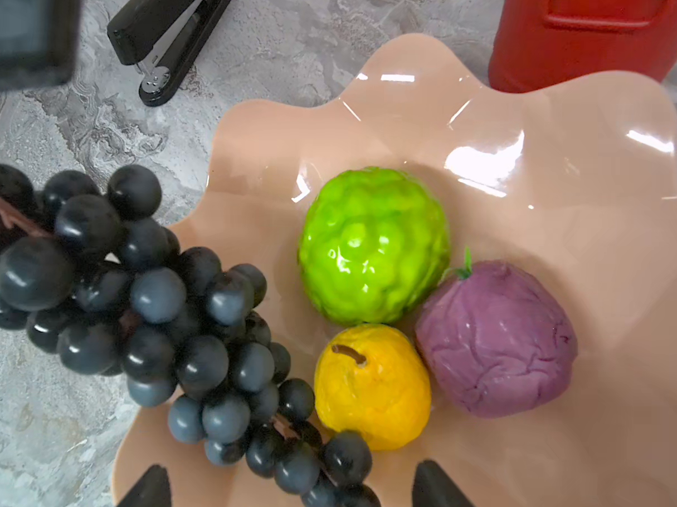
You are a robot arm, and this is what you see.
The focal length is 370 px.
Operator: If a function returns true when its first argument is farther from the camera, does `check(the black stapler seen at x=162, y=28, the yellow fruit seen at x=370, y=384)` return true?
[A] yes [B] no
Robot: [A]
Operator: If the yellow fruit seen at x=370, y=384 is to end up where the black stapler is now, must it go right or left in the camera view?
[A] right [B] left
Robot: [B]
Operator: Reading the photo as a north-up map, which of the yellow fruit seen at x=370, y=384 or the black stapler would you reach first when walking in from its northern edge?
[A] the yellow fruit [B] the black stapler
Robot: [B]
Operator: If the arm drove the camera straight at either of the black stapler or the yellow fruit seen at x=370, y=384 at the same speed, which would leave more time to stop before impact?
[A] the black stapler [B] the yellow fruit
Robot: [A]
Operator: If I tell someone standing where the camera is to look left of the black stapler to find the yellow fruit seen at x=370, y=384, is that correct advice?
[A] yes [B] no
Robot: [B]
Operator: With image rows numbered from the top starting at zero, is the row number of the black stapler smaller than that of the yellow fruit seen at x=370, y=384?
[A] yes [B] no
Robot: [A]
